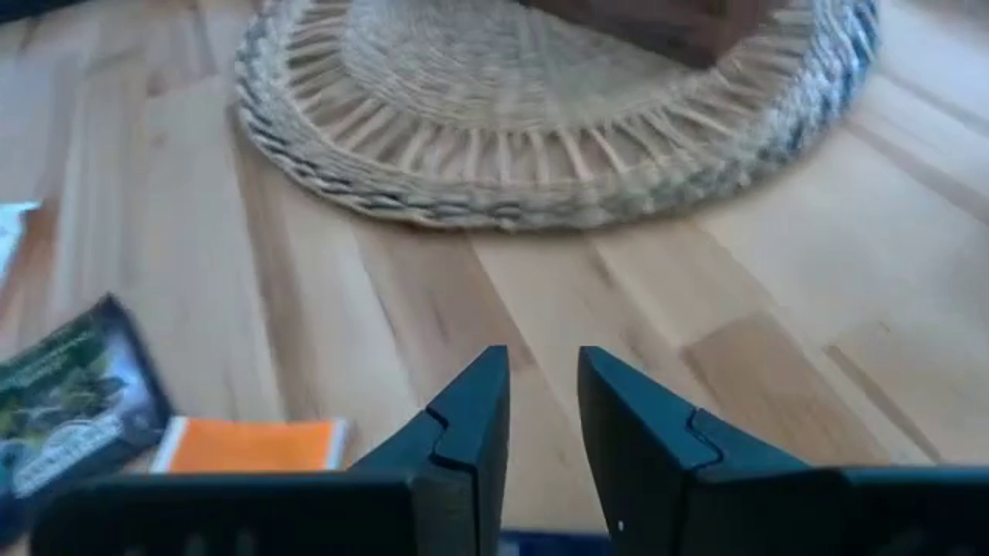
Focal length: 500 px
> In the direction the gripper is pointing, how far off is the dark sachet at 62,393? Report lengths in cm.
6.2 cm.
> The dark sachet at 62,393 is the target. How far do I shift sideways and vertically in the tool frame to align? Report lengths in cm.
17.5 cm to the left, 4.9 cm down.
